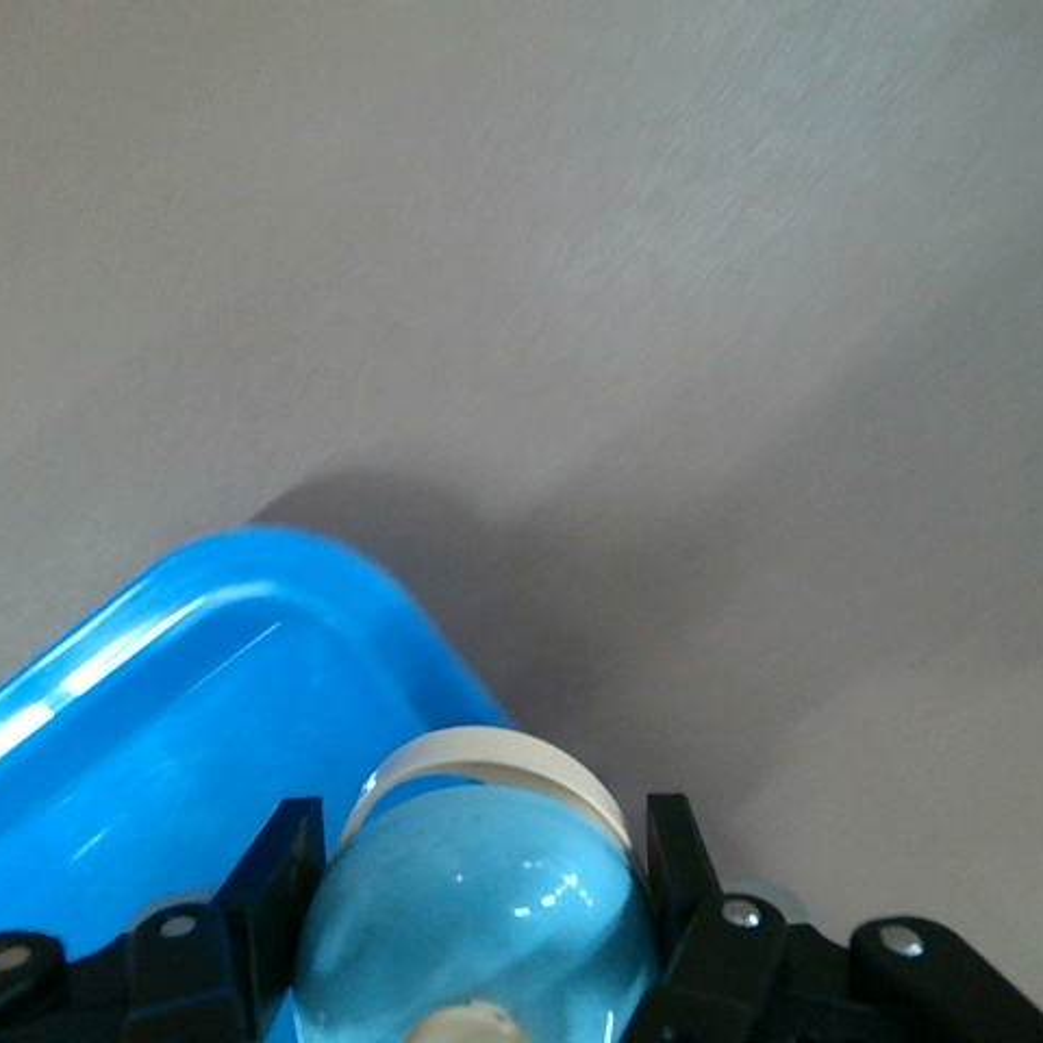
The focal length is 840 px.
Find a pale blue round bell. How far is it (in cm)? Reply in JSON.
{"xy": [481, 891], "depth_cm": 12.0}
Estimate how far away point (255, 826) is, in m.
0.196
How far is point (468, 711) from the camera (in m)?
0.167
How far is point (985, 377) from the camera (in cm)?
18.4
